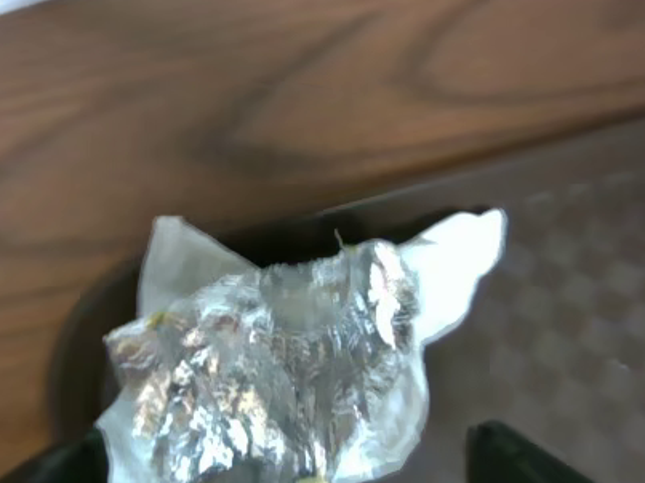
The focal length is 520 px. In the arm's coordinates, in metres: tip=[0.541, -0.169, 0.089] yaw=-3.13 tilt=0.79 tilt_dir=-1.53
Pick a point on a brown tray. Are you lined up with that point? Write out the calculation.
Brown tray: pixel (605, 299)
Where the gripper would land if lowered vertically: (289, 450)
Gap right in the image ≈ 0.116 m
Gap up in the image ≈ 0.054 m
Image right, in the arm's axes = (cos(yaw), sin(yaw)) = (cos(-3.13), sin(-3.13)) = (-1.000, -0.012)
Image up, in the arm's axes = (-sin(yaw), cos(yaw)) = (0.012, -1.000)
Move = gap right × image right + gap up × image up = 0.116 × (-1.000, -0.012) + 0.054 × (0.012, -1.000) = (-0.115, -0.055) m
Goal = tip + move = (0.541, -0.169) + (-0.115, -0.055) = (0.426, -0.224) m
Distance to move = √((-0.115)² + (-0.055)²) = 0.127 m
Lined up (within 0.02 m)? 0.127 ≥ 0.02, so no
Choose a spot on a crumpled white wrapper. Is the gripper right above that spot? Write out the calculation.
Crumpled white wrapper: pixel (269, 365)
Where the gripper would land if lowered vertically: (289, 450)
Gap right in the image ≈ -0.006 m
Gap up in the image ≈ 0.024 m
Image right, in the arm's axes = (cos(yaw), sin(yaw)) = (cos(-3.13), sin(-3.13)) = (-1.000, -0.012)
Image up, in the arm's axes = (-sin(yaw), cos(yaw)) = (0.012, -1.000)
Move = gap right × image right + gap up × image up = -0.006 × (-1.000, -0.012) + 0.024 × (0.012, -1.000) = (0.006, -0.024) m
Goal = tip + move = (0.541, -0.169) + (0.006, -0.024) = (0.547, -0.193) m
Distance to move = √(0.006² + (-0.024)²) = 0.025 m
Lined up (within 0.02 m)? 0.025 ≥ 0.02, so no
